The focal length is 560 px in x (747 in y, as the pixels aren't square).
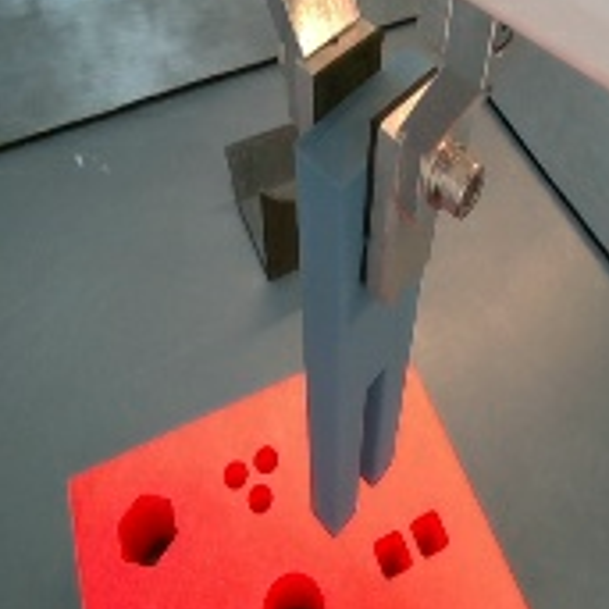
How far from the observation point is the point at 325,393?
0.17 m

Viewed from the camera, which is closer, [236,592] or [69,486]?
[236,592]

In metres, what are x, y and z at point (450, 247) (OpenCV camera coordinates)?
(0.132, -0.038, 0.500)

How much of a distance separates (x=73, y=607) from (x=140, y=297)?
0.642 ft

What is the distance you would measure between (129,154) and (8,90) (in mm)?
123

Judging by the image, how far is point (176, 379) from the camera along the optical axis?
0.44 meters

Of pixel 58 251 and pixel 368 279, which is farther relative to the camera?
pixel 58 251

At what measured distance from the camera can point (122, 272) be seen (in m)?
0.49

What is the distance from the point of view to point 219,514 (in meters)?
0.33

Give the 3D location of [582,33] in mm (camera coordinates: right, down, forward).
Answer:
(35, -25, 70)

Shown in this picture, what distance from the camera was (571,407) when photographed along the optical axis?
41.6 cm

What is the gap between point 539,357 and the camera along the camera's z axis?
440mm

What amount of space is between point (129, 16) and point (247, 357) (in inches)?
12.35

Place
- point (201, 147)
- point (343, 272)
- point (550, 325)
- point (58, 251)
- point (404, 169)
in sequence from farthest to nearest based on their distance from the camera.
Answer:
point (201, 147) → point (58, 251) → point (550, 325) → point (343, 272) → point (404, 169)

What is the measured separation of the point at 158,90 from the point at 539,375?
44.1 cm

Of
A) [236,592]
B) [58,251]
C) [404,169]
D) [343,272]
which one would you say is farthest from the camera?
[58,251]

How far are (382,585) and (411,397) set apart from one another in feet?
0.32

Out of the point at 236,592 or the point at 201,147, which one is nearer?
the point at 236,592

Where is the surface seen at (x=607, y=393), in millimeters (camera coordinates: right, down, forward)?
(237, 52, 422)

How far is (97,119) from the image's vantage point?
1.965 ft

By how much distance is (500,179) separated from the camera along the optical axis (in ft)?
1.79

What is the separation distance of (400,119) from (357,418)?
0.09 meters

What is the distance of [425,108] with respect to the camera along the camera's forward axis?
0.11m
